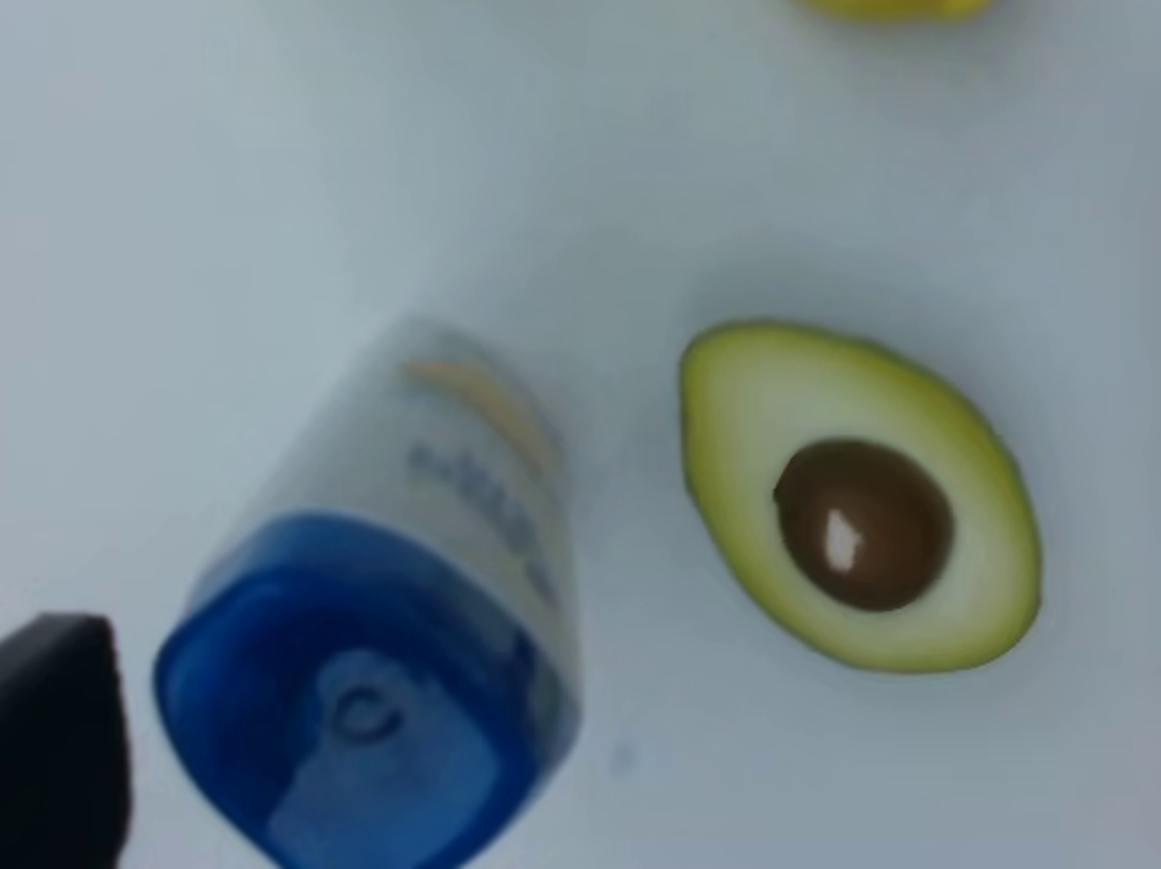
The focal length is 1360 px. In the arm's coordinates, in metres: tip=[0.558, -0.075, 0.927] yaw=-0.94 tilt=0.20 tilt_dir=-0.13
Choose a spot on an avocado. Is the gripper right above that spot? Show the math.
Avocado: pixel (861, 496)
Going straight down, the gripper lands at: (526, 252)
Offset right in the picture ≈ 0.062 m
Offset up in the picture ≈ -0.040 m
Picture right, in the arm's axes = (cos(yaw), sin(yaw)) = (cos(-0.94), sin(-0.94)) = (0.590, -0.808)
Picture up, in the arm's axes = (-sin(yaw), cos(yaw)) = (0.808, 0.590)
Move = offset right * picture right + offset up * picture up = 0.062 * (0.590, -0.808) + (-0.040) * (0.808, 0.590) = (0.004, -0.074) m
Goal = tip + move = (0.558, -0.075) + (0.004, -0.074) = (0.562, -0.149) m
Length of the move = sqrt(0.004^2 + (-0.074)^2) = 0.074 m
Lined up (within 0.02 m)? 0.074 >= 0.02, so no
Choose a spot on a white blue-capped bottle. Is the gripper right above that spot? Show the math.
White blue-capped bottle: pixel (367, 677)
Going straight down, the gripper lands at: (526, 252)
Offset right in the picture ≈ -0.030 m
Offset up in the picture ≈ -0.016 m
Picture right, in the arm's axes = (cos(yaw), sin(yaw)) = (cos(-0.94), sin(-0.94)) = (0.590, -0.808)
Picture up, in the arm's axes = (-sin(yaw), cos(yaw)) = (0.808, 0.590)
Move = offset right * picture right + offset up * picture up = -0.030 * (0.590, -0.808) + (-0.016) * (0.808, 0.590) = (-0.031, 0.015) m
Goal = tip + move = (0.558, -0.075) + (-0.031, 0.015) = (0.527, -0.060) m
Length of the move = sqrt((-0.031)^2 + 0.015^2) = 0.034 m
Lined up (within 0.02 m)? 0.034 >= 0.02, so no
